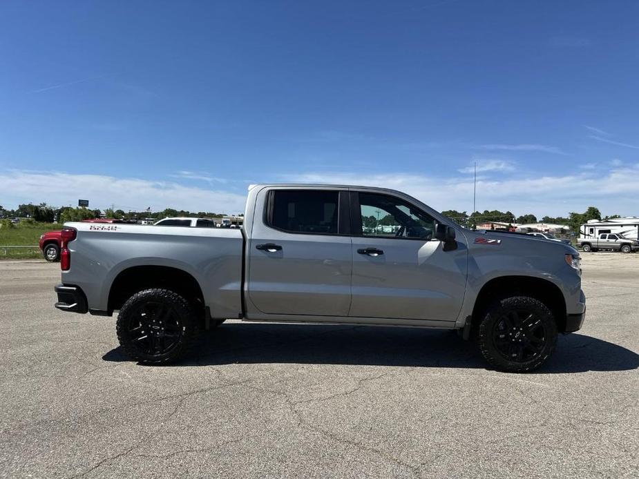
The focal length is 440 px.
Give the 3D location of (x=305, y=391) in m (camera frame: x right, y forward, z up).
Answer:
(-0.12, 3.92, -1.37)

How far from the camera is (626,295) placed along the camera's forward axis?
10844 millimetres

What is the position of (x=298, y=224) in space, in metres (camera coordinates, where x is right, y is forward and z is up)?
(-0.22, 4.68, 0.16)

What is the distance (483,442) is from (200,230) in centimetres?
322

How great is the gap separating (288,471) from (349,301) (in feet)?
6.81

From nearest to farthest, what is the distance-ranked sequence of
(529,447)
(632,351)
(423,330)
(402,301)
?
1. (529,447)
2. (402,301)
3. (632,351)
4. (423,330)

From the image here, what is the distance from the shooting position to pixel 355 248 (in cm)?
452

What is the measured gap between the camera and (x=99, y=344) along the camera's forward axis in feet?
17.8

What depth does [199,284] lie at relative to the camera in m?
4.59

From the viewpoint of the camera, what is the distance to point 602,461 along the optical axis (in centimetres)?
282

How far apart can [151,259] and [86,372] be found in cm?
128

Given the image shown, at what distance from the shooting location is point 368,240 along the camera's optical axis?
4.55 m

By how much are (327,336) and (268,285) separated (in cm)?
182

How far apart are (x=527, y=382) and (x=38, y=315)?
284 inches

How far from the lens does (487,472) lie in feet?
8.80

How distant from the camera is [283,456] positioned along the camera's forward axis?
9.27 feet

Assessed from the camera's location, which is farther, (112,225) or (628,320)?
(628,320)

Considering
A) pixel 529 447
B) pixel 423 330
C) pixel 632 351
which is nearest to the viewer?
pixel 529 447

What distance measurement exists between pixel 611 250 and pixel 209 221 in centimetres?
4121

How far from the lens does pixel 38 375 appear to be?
166 inches

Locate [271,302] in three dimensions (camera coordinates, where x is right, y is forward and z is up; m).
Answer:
(-0.51, 4.58, -0.67)

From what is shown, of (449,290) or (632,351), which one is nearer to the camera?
(449,290)
